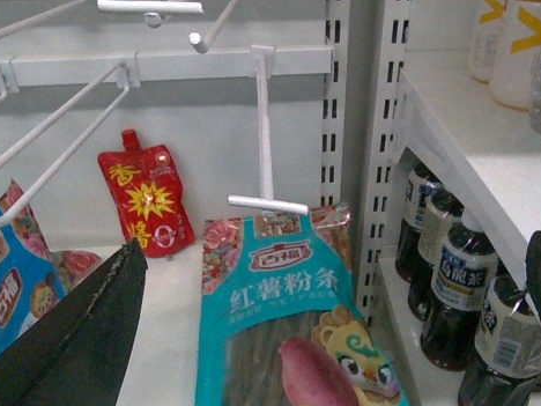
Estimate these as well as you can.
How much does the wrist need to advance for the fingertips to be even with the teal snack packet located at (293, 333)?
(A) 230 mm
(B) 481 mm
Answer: (A) 230 mm
